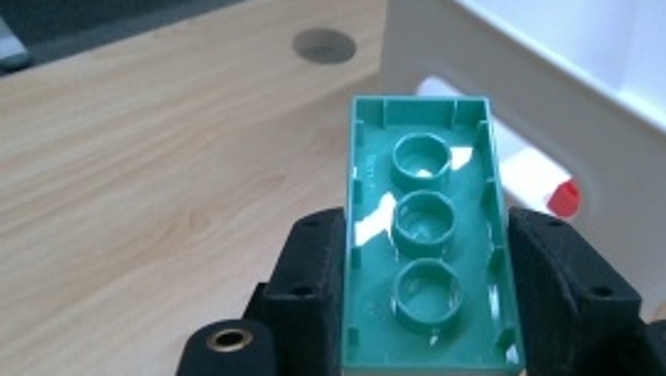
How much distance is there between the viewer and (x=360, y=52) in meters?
0.424

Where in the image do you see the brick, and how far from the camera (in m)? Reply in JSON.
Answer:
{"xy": [426, 244], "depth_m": 0.090}

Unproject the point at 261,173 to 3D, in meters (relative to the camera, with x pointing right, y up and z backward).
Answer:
(-0.043, 0.008, -0.331)

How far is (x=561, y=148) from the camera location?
0.182 m

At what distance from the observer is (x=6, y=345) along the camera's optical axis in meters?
0.248

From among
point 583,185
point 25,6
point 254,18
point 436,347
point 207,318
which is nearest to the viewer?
point 436,347

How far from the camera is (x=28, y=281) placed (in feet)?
0.888

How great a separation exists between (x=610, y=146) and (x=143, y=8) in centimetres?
165.8

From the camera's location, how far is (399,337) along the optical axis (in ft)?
0.284

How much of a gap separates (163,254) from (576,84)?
0.710ft

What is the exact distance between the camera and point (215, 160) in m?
0.335

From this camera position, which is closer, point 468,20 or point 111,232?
point 468,20

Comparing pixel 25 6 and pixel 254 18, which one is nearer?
pixel 254 18

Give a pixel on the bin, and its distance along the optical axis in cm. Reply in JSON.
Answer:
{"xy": [640, 114], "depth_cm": 15.4}

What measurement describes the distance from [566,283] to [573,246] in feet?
0.039

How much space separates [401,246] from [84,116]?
1.031 feet

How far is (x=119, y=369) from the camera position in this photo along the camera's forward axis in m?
0.243

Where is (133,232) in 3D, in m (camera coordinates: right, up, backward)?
(-0.107, -0.024, -0.295)

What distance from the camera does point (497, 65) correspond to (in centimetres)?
18.8
